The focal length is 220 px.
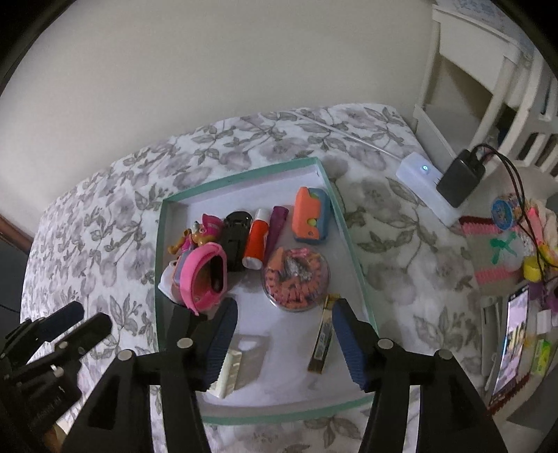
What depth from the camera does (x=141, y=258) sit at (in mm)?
278

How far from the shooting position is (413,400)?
16.0 centimetres

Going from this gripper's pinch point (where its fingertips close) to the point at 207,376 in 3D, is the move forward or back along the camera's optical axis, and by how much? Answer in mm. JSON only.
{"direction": "back", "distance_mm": 66}

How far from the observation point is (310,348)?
20.3cm

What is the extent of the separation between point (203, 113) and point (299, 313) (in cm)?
42.3

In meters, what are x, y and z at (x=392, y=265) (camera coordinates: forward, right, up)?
(0.228, 0.129, -0.023)

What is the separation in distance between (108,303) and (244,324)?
244mm

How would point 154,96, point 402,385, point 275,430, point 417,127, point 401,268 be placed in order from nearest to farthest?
point 402,385, point 275,430, point 401,268, point 154,96, point 417,127

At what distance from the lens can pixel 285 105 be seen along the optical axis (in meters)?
0.372

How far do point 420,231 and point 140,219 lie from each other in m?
0.426

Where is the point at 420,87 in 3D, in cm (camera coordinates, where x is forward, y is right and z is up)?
(30.6, 30.6, 35.2)

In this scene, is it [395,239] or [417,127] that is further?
[417,127]

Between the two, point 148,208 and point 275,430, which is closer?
point 275,430

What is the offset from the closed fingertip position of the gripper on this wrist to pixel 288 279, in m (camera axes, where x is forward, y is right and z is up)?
(0.080, 0.004, 0.003)

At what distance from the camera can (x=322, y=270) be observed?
0.213m

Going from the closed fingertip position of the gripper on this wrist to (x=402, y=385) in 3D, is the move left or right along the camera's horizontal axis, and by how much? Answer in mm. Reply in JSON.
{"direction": "right", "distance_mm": 39}

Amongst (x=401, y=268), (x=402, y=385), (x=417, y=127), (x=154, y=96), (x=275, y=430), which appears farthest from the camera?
(x=417, y=127)

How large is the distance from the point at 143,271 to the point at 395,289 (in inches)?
13.27

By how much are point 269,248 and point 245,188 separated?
111mm

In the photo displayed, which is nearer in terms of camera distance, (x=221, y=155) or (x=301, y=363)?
(x=301, y=363)

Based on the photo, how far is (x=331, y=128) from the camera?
321 millimetres

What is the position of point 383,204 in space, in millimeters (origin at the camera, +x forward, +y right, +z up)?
(260, 133, 54)

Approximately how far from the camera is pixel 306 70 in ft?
1.007

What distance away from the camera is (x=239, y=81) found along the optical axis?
31.8 centimetres

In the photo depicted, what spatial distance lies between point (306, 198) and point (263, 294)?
12.1 centimetres

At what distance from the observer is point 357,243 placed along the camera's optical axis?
24.4 centimetres

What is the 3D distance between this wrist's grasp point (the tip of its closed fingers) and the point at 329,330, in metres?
0.088
